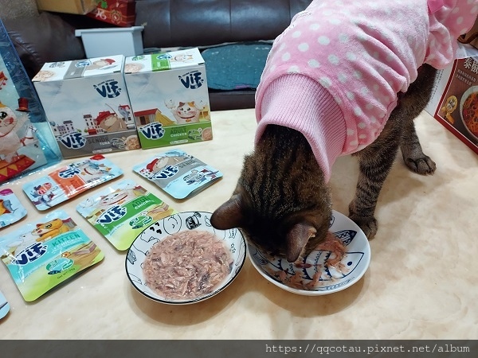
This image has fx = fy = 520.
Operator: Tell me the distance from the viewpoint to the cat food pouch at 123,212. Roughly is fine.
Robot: approximately 72 cm
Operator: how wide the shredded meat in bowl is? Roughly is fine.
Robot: approximately 11 cm
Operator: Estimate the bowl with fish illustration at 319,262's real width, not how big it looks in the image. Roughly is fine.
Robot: approximately 13 cm
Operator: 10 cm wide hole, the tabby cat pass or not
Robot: no
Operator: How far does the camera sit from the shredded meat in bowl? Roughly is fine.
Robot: approximately 63 cm
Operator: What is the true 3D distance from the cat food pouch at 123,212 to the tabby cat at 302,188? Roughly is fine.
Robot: approximately 28 cm
